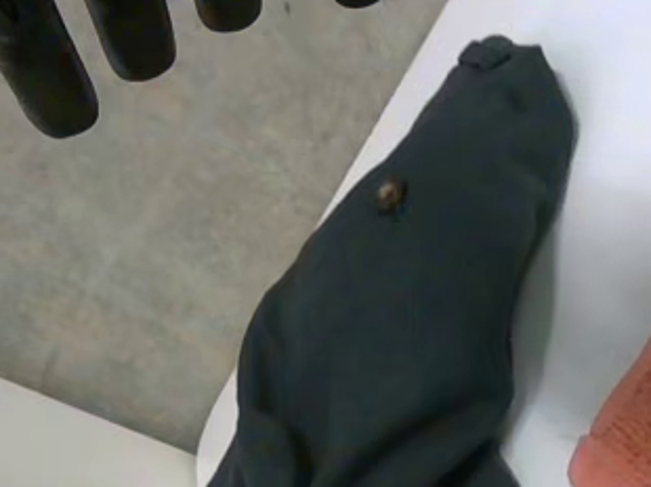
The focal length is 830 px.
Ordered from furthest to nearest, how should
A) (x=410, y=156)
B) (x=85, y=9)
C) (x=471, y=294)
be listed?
(x=85, y=9) > (x=410, y=156) > (x=471, y=294)

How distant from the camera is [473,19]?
1.807ft

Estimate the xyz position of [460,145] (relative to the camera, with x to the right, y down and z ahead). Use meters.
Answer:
(0.054, -0.039, 0.330)

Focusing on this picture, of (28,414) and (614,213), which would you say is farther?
(28,414)

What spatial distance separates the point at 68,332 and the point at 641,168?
508 millimetres

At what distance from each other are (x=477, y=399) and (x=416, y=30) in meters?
0.432

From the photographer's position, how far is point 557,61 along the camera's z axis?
0.391 m

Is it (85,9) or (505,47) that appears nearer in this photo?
(505,47)

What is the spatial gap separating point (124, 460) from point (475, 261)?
43.2 cm

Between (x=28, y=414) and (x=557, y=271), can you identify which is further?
(x=28, y=414)

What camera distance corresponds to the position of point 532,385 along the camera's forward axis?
0.281 meters

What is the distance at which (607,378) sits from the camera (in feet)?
0.809

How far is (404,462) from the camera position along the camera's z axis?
0.856 feet

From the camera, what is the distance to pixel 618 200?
28.7 centimetres

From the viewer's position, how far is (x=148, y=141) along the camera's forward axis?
63.7 centimetres

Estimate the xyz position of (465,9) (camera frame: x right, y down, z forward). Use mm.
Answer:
(97, -161, 579)

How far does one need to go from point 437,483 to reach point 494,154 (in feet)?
0.425

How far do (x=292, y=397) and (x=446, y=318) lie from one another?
7.1 centimetres

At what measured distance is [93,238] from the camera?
651 millimetres

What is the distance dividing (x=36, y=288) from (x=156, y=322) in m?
0.095

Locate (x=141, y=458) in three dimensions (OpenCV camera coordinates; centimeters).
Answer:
(-14.5, 17.0, 64.9)

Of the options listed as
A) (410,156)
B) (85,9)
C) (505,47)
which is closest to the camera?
(410,156)

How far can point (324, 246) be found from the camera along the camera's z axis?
0.343m
